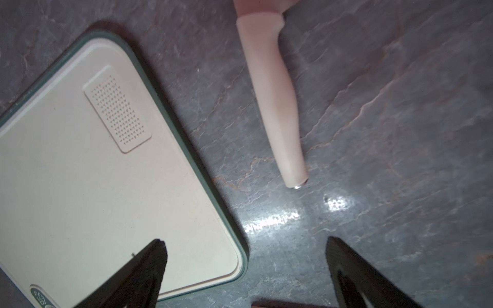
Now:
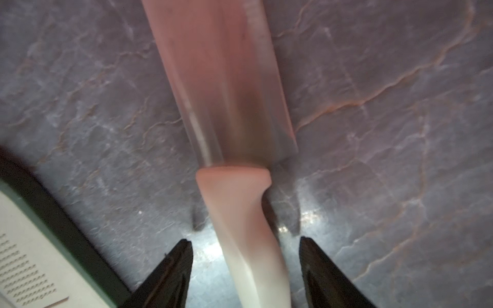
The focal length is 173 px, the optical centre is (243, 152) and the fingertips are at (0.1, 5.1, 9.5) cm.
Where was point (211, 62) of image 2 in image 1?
out of view
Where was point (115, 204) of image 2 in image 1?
[183, 64]
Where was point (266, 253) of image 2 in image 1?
[282, 77]
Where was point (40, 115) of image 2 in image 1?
[145, 2]
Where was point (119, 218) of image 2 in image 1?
[184, 76]
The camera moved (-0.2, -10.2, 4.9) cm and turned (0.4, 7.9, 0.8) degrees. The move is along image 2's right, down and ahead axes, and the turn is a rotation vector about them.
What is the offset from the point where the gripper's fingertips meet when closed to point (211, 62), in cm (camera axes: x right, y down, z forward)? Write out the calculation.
In image 1: out of view, so can't triangulate
Estimated depth ≈ 7.8 cm
Right of the camera ≈ -1.4 cm
Down from the camera ≈ -3.8 cm
Offset = (right, down, depth) − fingertips = (-1.4, -3.8, 7.8) − (0.1, 5.1, 9.5) = (-1.5, -8.9, -1.7) cm
Between the fingers? no
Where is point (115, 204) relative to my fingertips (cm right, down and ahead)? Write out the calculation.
In image 1: (183, 64)
Lens distortion: small, but non-square pixels can throw off triangulation
Estimated depth ≈ 10.2 cm
Right of the camera ≈ -7.6 cm
Down from the camera ≈ 2.8 cm
Offset = (right, down, depth) − fingertips = (-7.6, 2.8, 10.2) − (0.1, 5.1, 9.5) = (-7.7, -2.3, 0.7) cm
Between the fingers? no
